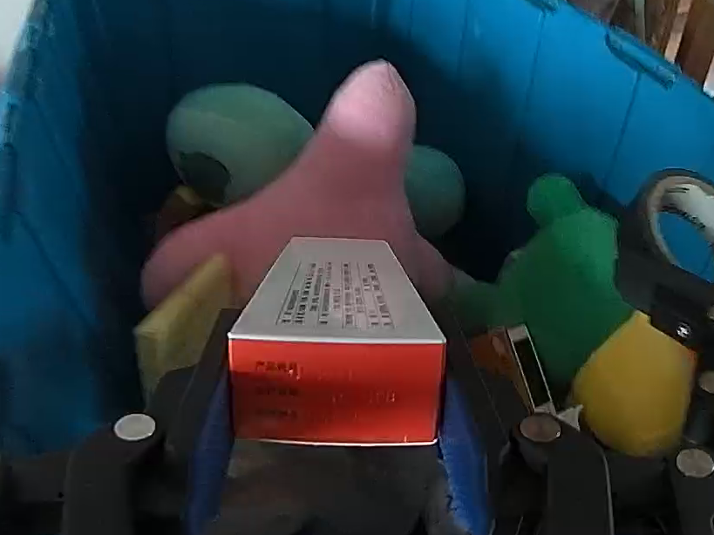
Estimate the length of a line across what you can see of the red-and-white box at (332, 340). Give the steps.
True size ~ 4.1 cm
Edges: (228, 338), (444, 344)
Size in the image = sqrt((444 - 228)**2 + (344 - 338)**2) = 216 px
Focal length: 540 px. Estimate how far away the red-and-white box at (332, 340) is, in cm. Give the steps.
Distance = focal length * true size / size in the image = 540 * 4.1 / 216 = 10.2 cm
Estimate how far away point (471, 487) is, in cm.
7.3
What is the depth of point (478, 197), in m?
0.511
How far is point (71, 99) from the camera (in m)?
0.380
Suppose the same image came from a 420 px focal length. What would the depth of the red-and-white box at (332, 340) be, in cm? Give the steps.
Distance = focal length * true size / size in the image = 420 * 4.1 / 216 = 8.0 cm
